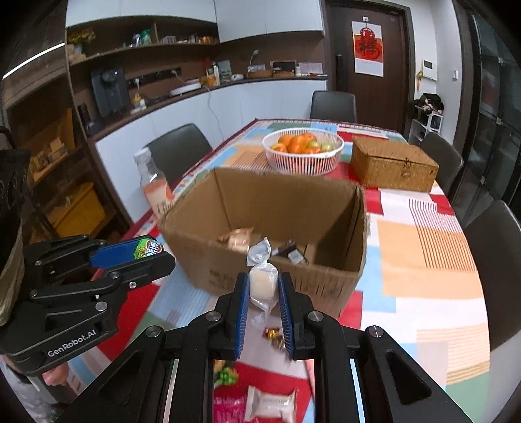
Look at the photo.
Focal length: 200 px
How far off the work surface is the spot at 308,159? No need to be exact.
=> Its height is 6 centimeters.
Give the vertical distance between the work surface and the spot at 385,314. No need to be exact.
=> It's 0 centimeters up.
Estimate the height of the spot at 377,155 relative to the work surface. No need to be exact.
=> Its height is 9 centimeters.
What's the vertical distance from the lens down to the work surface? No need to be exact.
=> It's 29 centimeters up.
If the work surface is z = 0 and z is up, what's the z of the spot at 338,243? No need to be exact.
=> It's 4 centimeters up.
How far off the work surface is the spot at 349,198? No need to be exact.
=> It's 13 centimeters up.
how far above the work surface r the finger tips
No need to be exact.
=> The drop is 18 centimeters.
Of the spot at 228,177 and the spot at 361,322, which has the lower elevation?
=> The spot at 361,322 is lower.
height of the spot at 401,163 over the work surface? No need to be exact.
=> Its height is 8 centimeters.
